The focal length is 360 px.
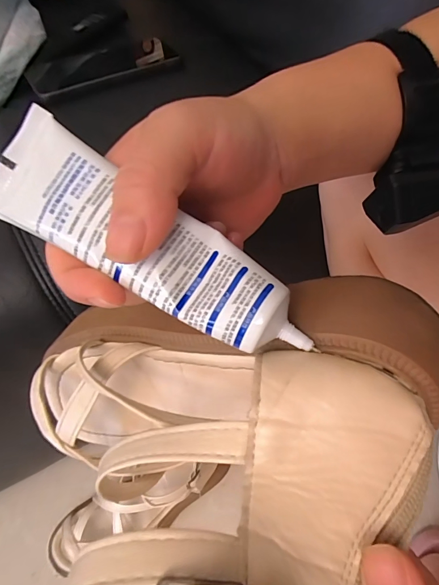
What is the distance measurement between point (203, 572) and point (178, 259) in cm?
9.9

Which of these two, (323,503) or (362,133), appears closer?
(323,503)

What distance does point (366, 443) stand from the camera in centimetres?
11.8

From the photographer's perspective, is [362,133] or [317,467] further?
[362,133]

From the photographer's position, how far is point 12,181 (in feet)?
0.521

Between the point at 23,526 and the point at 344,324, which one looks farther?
the point at 23,526

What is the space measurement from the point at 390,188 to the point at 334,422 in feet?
0.494

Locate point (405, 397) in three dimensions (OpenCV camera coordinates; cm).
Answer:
(7.0, 3.9, 12.2)

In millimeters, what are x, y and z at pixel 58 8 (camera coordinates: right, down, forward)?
(-212, -400, 576)

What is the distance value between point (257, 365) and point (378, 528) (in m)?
0.066

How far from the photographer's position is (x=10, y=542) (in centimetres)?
55.9

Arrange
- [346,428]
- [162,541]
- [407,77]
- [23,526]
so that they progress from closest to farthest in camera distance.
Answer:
1. [162,541]
2. [346,428]
3. [407,77]
4. [23,526]

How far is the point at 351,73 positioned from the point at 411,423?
6.90 inches

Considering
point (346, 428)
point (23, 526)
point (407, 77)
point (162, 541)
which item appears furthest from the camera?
point (23, 526)

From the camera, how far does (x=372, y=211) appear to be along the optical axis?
0.730ft

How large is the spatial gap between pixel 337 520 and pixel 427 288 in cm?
25.1

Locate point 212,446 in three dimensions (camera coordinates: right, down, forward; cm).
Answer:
(0.1, 5.3, 12.4)

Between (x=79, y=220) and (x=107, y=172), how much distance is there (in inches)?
0.83

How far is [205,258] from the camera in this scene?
14.6 centimetres

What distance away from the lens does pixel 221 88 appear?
0.468 m

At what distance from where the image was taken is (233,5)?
45.5cm

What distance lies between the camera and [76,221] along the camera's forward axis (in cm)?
14.8

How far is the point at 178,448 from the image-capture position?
13.0cm
